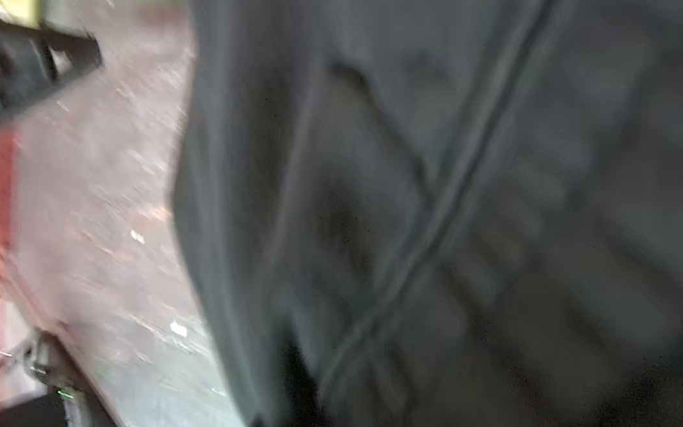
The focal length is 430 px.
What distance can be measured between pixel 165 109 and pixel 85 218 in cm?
17.9

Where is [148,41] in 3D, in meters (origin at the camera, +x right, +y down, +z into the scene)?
(-0.139, -0.116, 0.305)

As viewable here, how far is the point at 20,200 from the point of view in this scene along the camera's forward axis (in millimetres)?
547

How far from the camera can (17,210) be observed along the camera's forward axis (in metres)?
0.555

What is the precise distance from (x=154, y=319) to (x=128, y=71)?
6.98 inches

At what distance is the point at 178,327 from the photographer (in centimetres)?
30.8

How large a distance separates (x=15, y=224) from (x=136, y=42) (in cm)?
39.2

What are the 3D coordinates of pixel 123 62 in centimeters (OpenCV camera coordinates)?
(-17.0, -11.1, 33.3)

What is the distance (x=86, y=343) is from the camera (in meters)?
0.426

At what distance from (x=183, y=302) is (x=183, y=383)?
5.3 cm

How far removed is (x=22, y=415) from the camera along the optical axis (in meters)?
0.379

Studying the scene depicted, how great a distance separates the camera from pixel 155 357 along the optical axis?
1.099ft

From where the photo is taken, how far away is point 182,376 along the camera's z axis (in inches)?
12.18

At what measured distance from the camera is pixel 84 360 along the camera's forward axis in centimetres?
43.2

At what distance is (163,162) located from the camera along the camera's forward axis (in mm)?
303

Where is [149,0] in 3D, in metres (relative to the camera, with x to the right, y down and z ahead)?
(-0.136, -0.142, 0.298)
